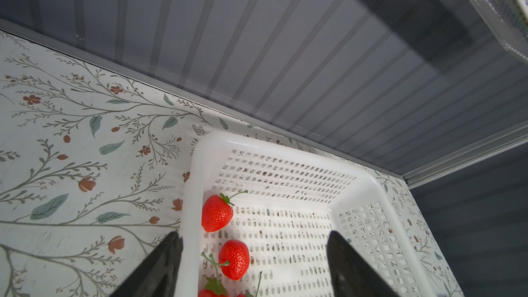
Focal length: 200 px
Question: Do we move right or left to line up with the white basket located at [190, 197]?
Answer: Easy: left.

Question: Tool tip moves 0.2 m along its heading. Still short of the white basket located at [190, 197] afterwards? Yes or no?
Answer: no

